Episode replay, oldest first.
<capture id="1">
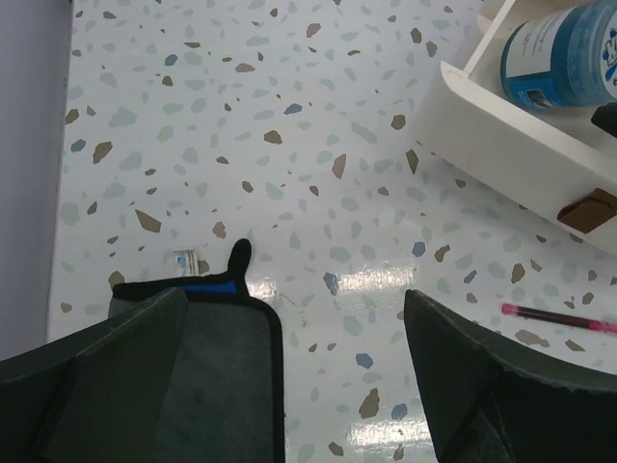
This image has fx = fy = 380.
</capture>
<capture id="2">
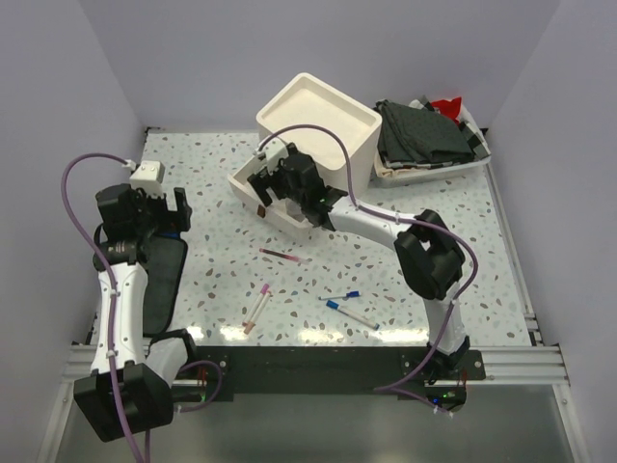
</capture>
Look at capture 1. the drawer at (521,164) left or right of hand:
Right.
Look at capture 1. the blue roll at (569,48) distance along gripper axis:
167 millimetres.
